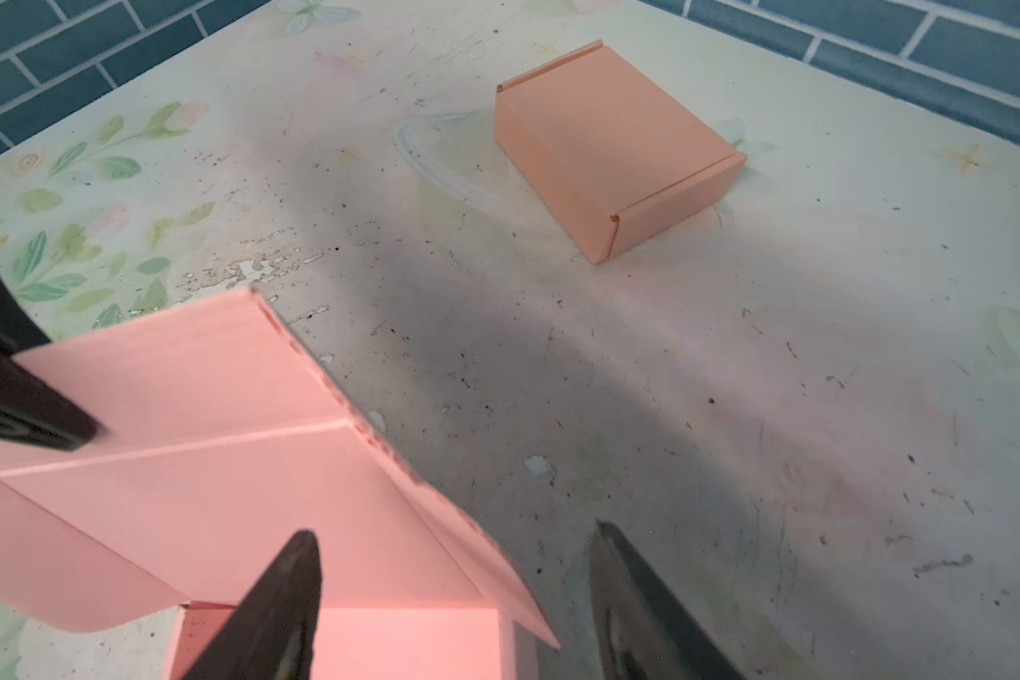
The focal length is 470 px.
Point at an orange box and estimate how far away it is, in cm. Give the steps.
Position in the image: (627, 165)
Edge pixels: (539, 195), (669, 96)
Size in pixels = √((669 − 539)² + (195 − 96)²) = 163 px
Actual size ≈ 11.6 cm
Distance = focal length × actual size ÷ size in pixels = 470 × 11.6 ÷ 163 = 33.4 cm
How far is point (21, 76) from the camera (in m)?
0.510
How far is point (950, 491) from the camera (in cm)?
23.7
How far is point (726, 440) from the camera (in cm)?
26.1
